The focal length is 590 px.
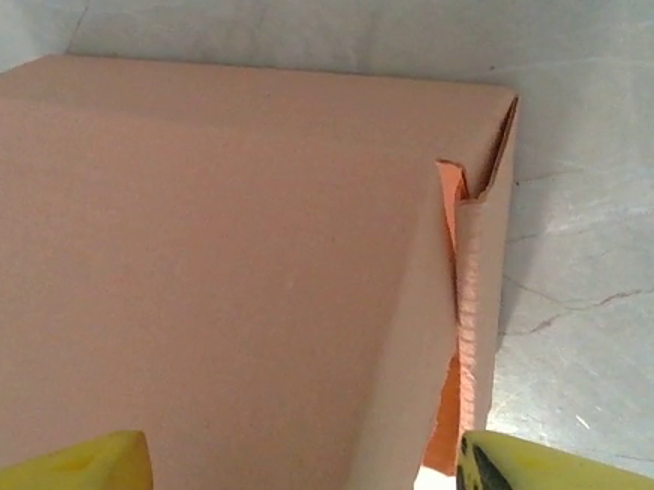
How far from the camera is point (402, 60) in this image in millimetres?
141

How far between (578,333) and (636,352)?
0.015 meters

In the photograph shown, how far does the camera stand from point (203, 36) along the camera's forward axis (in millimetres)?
162

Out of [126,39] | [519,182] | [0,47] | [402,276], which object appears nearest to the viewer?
[402,276]

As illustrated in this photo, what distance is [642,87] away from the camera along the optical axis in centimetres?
12.2

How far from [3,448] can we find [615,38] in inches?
6.04

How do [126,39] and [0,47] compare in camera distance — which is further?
[0,47]

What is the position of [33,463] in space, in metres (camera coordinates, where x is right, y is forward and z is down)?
(-0.039, 0.076, 0.029)

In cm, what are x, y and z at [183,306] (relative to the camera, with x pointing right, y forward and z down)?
(-2.9, 11.7, 1.2)

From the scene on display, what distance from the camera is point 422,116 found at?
0.119m

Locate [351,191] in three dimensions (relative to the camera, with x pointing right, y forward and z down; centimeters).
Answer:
(0.4, 11.0, -1.0)

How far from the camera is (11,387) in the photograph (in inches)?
5.02

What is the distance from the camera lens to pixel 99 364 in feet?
0.395

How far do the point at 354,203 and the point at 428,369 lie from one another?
4.4cm

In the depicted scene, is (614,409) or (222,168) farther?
(614,409)

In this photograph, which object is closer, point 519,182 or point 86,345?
point 86,345

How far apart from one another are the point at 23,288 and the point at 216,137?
0.059 m

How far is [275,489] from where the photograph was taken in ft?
0.334

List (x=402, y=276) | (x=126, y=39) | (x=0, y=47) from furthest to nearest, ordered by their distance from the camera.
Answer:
(x=0, y=47) > (x=126, y=39) > (x=402, y=276)

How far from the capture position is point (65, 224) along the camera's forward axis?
13.4 centimetres

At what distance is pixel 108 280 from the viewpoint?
125mm

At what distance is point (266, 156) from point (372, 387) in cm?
5.0

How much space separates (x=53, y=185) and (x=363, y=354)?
0.288 ft
